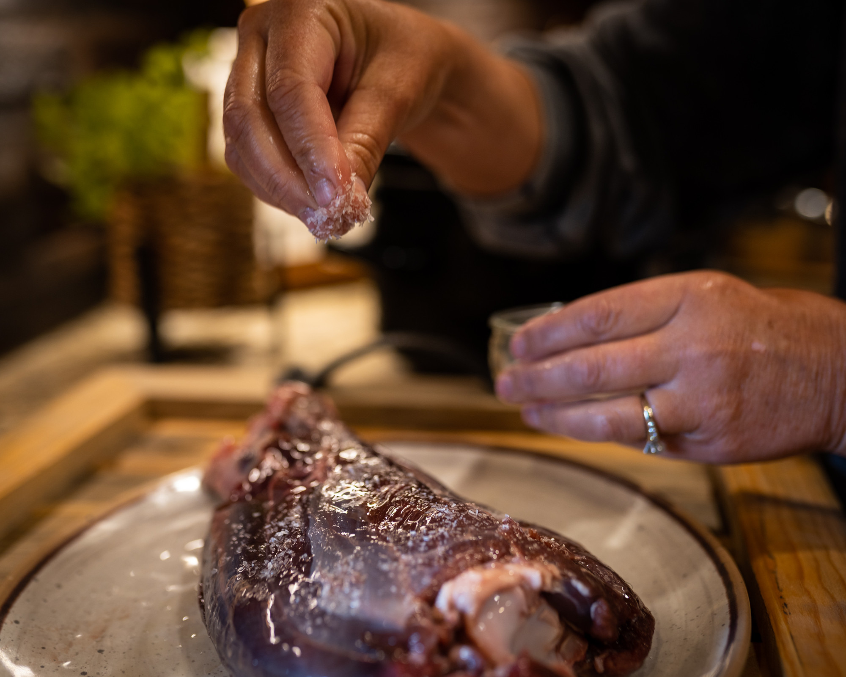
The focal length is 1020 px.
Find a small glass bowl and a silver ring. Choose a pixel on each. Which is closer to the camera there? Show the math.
Small glass bowl: pixel (508, 329), depth: about 44.7 cm
Silver ring: pixel (650, 430), depth: about 40.6 cm
Depths: 40.6 < 44.7
Closer to the camera: silver ring
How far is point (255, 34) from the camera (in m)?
0.374
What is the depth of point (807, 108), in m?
0.624
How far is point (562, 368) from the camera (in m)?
0.415
